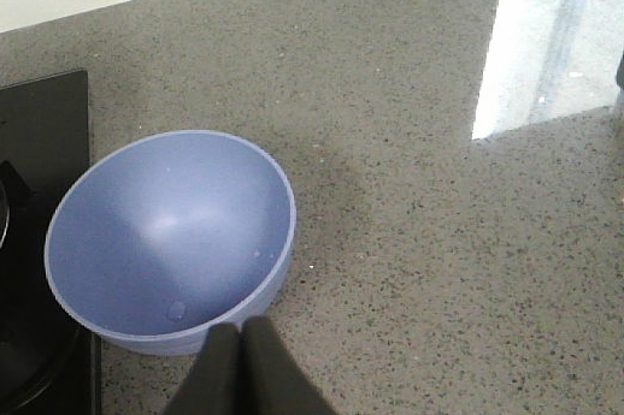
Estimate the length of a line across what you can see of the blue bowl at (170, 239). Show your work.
Real size ≈ 14.6 cm
Edges: (63, 306), (284, 175)
Size in the image = √((284 − 63)² + (306 − 175)²) = 257 px
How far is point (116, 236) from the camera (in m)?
0.386
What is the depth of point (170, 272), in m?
0.400
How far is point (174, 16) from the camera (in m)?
0.599
